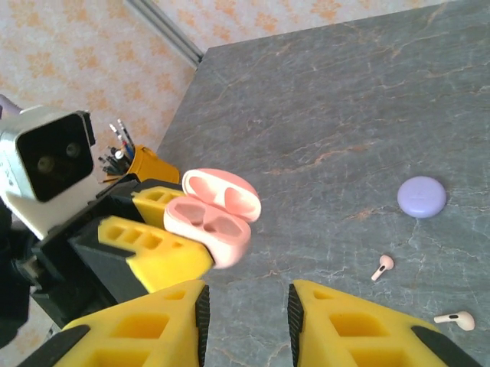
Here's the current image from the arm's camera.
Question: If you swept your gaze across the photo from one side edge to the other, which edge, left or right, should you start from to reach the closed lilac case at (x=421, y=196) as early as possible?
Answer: Right

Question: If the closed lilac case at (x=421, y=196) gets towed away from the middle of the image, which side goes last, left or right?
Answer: Left

